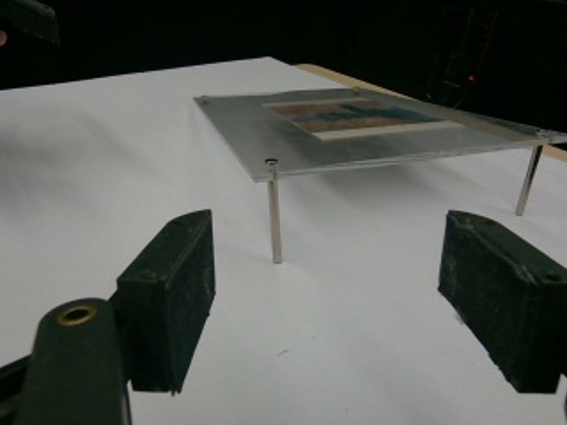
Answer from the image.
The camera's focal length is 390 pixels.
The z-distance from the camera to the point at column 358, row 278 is 9.7 inches.
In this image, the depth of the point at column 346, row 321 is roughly 8.6 inches.
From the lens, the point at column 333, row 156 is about 9.7 inches away.
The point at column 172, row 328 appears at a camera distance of 2.8 inches.
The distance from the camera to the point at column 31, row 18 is 11.7 inches.
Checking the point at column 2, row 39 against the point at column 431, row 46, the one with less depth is the point at column 2, row 39.
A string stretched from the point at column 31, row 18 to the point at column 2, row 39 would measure 2.0 inches.
